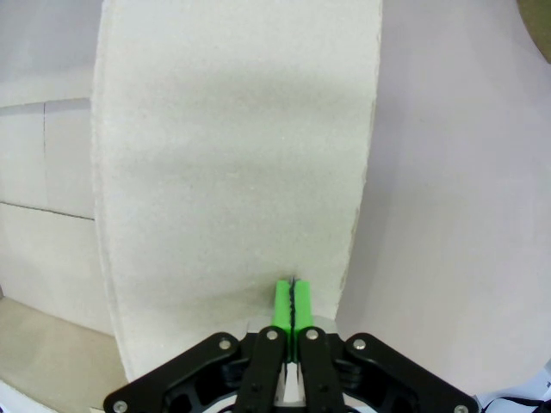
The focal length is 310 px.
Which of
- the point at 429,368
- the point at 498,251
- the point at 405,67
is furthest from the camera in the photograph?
the point at 429,368

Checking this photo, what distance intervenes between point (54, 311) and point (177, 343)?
22.1 cm

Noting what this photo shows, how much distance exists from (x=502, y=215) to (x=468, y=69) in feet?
0.401

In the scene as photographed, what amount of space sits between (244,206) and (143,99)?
2.21 inches

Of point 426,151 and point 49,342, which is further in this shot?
point 49,342

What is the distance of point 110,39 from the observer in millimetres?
90

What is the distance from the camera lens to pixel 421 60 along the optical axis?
17.8 centimetres

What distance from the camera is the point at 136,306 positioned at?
0.130 metres

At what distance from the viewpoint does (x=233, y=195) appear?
11.7 cm

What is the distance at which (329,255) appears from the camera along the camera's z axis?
134mm

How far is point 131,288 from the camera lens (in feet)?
0.418

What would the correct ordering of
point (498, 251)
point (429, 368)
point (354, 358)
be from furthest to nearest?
1. point (429, 368)
2. point (498, 251)
3. point (354, 358)

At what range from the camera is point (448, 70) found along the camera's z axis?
178 millimetres

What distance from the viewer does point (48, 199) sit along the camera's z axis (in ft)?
0.711

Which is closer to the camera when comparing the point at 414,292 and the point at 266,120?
the point at 266,120

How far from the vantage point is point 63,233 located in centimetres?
22.6

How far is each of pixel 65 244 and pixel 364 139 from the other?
256mm

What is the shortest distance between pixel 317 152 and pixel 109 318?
0.252m

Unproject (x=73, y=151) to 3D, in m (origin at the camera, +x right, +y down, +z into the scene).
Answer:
(-0.160, -0.049, 0.203)

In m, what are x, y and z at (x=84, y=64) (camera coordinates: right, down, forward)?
(-0.145, -0.113, 0.182)

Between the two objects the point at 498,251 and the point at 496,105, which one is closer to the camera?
the point at 496,105

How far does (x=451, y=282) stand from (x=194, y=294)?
0.212 meters

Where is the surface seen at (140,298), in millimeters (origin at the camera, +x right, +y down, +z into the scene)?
(-62, 39, 129)
